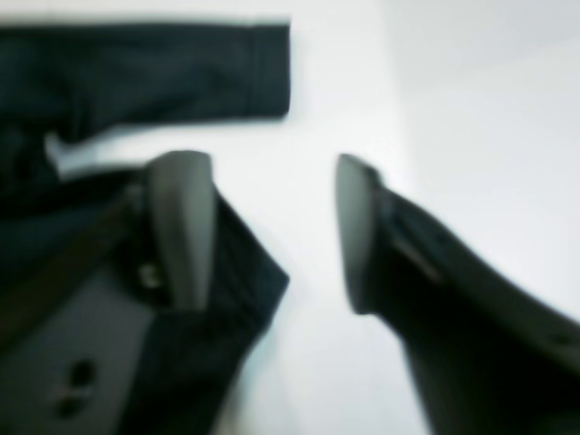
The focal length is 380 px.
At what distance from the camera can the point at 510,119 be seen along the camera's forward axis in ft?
0.703

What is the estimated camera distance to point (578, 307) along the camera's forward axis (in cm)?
17.8

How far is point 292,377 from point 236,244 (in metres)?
0.061

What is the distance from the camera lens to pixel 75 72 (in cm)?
20.2

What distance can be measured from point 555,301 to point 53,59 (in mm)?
284

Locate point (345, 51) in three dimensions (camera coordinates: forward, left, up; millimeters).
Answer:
(225, -33, 99)

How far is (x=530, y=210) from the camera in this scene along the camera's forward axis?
195mm

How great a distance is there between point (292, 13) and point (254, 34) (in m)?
0.032

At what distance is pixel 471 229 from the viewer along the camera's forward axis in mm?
189

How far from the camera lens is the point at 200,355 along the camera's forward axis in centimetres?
15.6

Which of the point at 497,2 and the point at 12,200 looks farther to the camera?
the point at 497,2

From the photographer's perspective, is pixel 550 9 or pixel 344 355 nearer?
pixel 344 355

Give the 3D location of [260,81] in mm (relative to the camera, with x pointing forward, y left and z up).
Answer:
(209, 17, 76)

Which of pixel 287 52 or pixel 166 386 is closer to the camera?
pixel 166 386

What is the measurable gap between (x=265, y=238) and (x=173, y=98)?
3.63 inches

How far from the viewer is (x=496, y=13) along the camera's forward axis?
0.246 m

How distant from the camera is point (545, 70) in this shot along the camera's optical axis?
0.753 feet

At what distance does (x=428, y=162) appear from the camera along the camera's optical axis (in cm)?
20.1

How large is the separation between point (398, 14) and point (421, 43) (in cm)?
2.6

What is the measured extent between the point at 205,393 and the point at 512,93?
0.226 metres

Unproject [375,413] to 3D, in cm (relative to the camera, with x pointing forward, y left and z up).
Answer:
(15.7, -3.4, -7.9)
